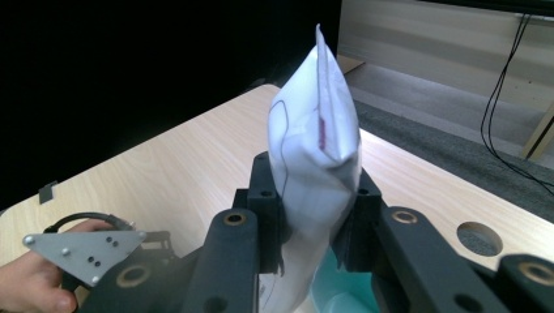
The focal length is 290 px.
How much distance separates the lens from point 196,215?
441 millimetres

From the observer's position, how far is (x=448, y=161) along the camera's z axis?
1377 millimetres

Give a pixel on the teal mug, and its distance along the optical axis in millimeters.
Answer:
(340, 296), 292 millimeters

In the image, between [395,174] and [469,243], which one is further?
[395,174]

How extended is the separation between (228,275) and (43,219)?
1.884ft

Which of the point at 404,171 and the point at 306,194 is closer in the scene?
the point at 306,194

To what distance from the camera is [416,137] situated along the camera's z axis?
153.2 centimetres

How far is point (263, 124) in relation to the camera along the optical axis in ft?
1.989

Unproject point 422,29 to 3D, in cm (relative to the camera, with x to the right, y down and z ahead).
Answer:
(69.6, -60.5, 134.2)

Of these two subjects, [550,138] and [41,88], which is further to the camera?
[550,138]

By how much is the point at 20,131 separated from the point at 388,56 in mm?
1589

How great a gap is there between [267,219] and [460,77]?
1575 millimetres

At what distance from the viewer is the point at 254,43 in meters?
1.171

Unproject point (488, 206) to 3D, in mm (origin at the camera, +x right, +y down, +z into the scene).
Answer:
(297, 71, 395)

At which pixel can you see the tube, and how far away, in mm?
[316,140], 68 mm

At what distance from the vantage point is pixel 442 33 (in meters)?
1.288

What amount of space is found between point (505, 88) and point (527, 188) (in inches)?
17.45

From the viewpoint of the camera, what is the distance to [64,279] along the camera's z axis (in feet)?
0.914

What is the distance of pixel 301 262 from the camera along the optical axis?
3.63 inches
